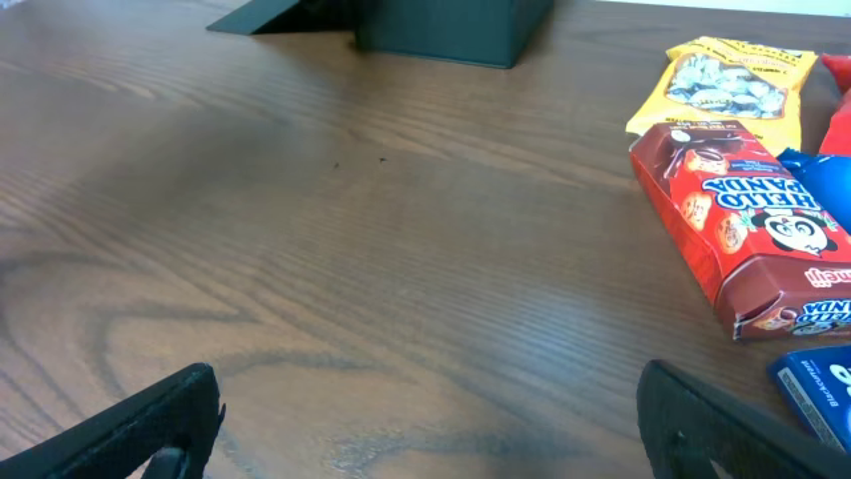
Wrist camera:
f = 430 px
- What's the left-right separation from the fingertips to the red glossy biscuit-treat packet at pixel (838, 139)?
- 28.2 centimetres to the right, more or less.
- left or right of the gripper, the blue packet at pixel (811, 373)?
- Right, judging by the image.
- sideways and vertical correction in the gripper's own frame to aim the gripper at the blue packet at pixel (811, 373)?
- It's 17.2 centimetres to the right and 6.2 centimetres down.
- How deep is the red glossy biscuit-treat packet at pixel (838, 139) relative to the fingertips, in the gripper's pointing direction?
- 22.3 centimetres or so.
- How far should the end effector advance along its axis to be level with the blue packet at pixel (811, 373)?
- Still 7.7 centimetres.
